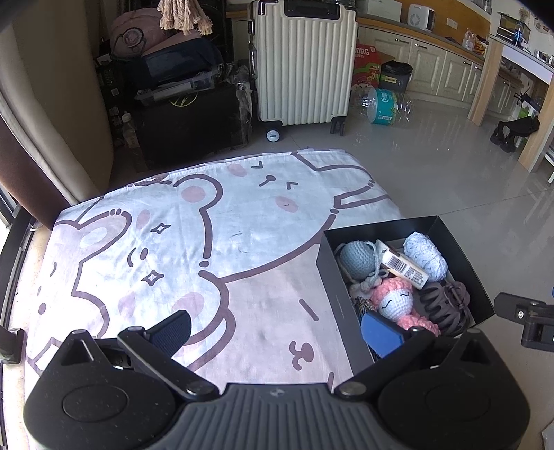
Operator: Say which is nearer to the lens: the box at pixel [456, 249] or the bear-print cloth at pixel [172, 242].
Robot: the box
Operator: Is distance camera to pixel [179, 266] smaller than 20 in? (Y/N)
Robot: Y
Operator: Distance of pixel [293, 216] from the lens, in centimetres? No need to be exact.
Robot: roughly 43 cm
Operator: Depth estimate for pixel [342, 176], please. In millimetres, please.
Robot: roughly 497 mm
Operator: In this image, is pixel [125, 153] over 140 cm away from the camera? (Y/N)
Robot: N
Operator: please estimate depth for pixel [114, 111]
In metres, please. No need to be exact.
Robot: roughly 0.81 m
